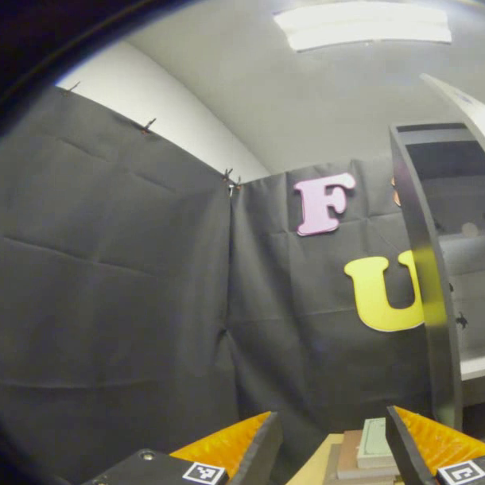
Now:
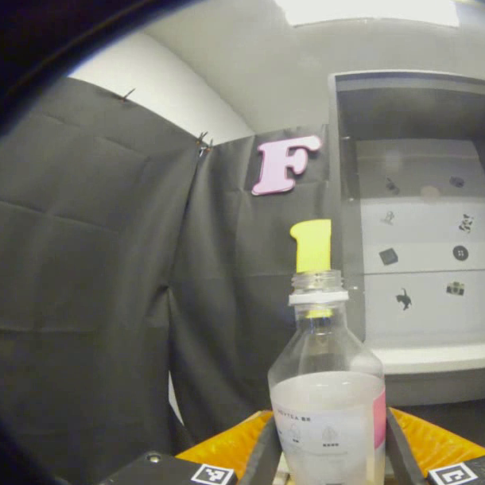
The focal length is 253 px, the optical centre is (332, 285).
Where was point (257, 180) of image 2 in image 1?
[301, 221]
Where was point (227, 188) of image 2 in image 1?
[271, 229]
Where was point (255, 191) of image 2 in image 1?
[301, 231]
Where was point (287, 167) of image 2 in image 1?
[328, 206]
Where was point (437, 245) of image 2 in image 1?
[482, 273]
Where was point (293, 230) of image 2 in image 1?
[348, 268]
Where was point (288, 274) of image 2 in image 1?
[349, 310]
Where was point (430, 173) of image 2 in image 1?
[467, 212]
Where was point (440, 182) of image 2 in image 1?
[476, 218]
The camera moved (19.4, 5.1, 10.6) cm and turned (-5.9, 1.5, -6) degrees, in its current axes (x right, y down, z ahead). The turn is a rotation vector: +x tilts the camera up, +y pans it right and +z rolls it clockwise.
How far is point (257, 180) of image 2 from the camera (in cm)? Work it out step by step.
Same point in image 1: (301, 221)
Lens distortion: too large to triangulate
Estimated depth: about 100.8 cm
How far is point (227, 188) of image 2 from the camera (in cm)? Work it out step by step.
Same point in image 1: (271, 229)
Lens distortion: too large to triangulate
Estimated depth: about 101.3 cm
